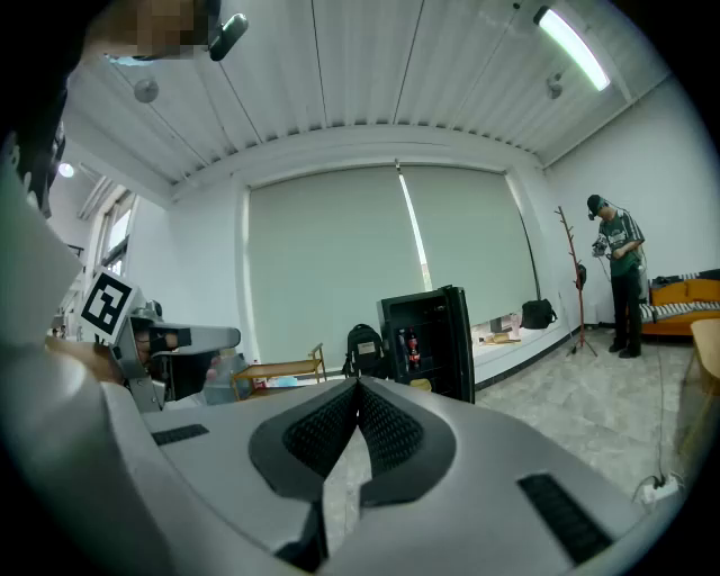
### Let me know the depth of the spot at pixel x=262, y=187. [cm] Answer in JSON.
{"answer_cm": 162}

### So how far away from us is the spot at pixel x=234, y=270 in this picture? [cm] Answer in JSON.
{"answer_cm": 132}

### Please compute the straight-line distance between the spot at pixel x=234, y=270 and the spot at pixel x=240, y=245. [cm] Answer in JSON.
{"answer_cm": 29}

